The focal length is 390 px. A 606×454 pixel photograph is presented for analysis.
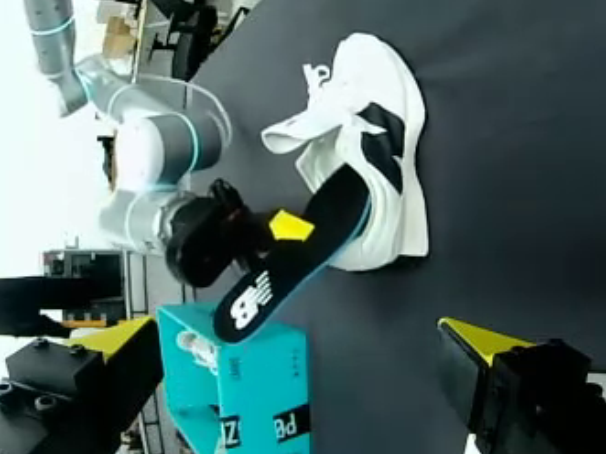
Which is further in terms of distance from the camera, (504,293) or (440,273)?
(440,273)

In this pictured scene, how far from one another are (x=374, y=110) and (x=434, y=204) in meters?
0.122

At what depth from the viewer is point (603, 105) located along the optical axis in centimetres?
24.2

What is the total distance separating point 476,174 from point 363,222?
4.97 inches

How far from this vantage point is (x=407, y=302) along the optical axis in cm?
44.1

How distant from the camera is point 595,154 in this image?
254mm

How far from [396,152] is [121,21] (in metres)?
3.280

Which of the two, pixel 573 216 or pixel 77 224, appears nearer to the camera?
pixel 573 216

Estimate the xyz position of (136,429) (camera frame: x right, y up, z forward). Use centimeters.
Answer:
(-134.9, -171.7, 268.2)

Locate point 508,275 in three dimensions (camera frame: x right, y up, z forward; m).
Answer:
(0.195, -0.051, 0.332)

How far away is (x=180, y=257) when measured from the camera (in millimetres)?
402

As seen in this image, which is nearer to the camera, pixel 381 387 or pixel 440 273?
pixel 440 273

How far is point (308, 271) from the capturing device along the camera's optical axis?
34.6cm

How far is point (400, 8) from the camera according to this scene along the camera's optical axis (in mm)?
427

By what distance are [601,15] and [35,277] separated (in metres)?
2.588

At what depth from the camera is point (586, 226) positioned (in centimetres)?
26.5

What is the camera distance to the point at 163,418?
3.255 meters
